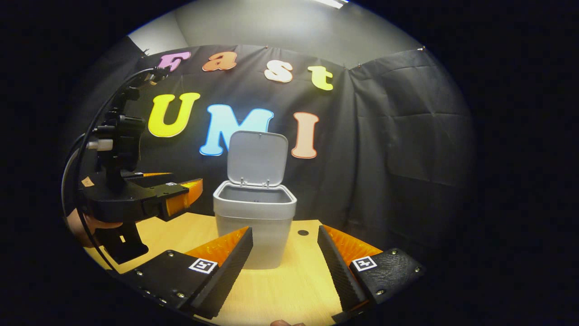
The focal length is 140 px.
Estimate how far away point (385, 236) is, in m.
0.671
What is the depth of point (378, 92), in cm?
74.4
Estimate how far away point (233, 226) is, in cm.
27.8
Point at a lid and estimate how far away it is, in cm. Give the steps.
Pixel: (258, 148)
Edge pixels: (227, 156), (286, 161)
Span in the image = sqrt((286 - 227)^2 + (161 - 156)^2) = 59 px
Physical span ≈ 19.5 cm
Depth = focal length * physical span / span in the image = 140 * 19.5 / 59 = 46.3 cm
